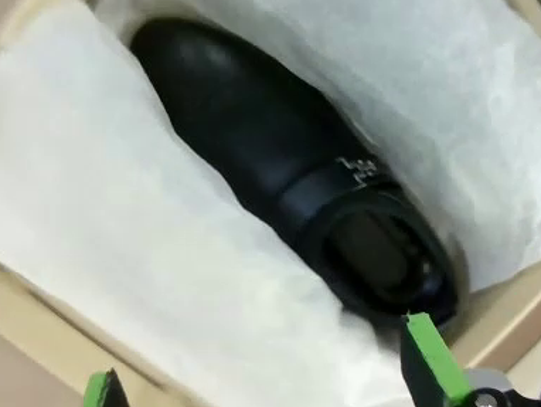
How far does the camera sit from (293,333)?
0.284 m

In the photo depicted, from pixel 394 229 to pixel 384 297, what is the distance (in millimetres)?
43

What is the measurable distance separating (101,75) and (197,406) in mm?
320

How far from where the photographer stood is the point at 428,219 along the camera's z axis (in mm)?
284

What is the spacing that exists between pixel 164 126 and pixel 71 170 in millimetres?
60

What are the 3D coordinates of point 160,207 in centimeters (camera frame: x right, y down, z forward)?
(-5.7, 0.2, 26.3)

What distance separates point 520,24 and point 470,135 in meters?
0.065

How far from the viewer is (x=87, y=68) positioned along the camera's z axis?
0.230 meters

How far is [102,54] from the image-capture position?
0.751 feet

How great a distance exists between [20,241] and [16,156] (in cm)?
6.1

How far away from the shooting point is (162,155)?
0.825ft

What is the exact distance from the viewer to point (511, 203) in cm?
26.5

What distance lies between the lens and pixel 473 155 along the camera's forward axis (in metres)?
0.256

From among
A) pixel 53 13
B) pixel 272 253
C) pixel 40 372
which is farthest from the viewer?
pixel 40 372

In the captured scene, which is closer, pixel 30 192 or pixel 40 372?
pixel 30 192

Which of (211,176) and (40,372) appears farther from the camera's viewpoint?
(40,372)

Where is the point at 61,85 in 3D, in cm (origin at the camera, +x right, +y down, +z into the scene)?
(-10.2, -5.8, 23.2)

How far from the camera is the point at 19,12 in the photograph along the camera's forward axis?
213 mm

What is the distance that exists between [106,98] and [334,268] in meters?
0.150

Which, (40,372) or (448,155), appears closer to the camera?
(448,155)

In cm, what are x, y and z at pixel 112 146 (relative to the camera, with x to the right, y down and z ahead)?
(-8.0, -2.9, 25.0)

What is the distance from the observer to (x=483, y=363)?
0.447m

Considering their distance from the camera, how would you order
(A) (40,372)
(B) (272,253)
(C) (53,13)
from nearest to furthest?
1. (C) (53,13)
2. (B) (272,253)
3. (A) (40,372)
